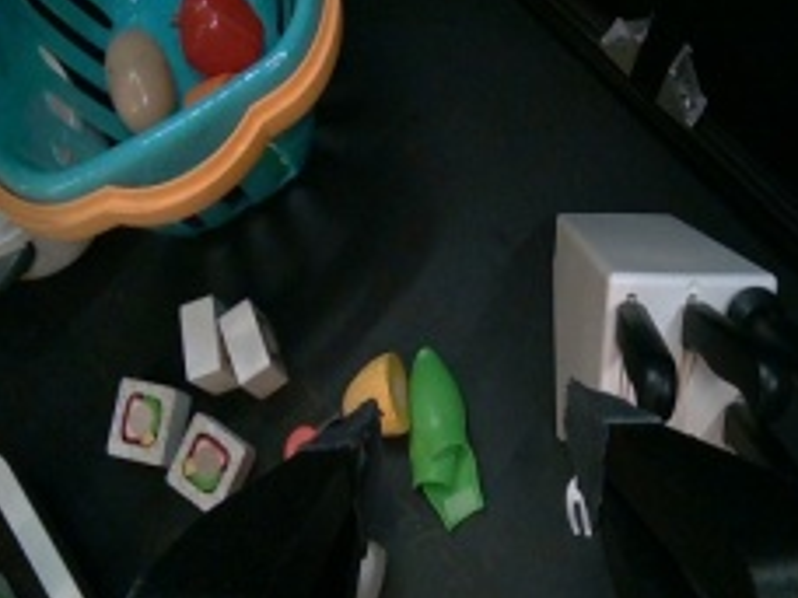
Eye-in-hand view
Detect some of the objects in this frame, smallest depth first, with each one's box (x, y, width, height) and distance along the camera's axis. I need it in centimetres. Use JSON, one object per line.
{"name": "white toy block", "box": [553, 213, 224, 231], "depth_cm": 25.2}
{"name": "white toy block", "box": [217, 301, 70, 98], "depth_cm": 33.2}
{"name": "white toy block", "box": [178, 294, 60, 101], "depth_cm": 33.6}
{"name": "white toy block", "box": [168, 413, 88, 98], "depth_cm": 34.1}
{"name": "white toy block", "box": [108, 378, 84, 91], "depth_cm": 34.8}
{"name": "beige toy egg", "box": [105, 28, 73, 105], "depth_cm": 37.0}

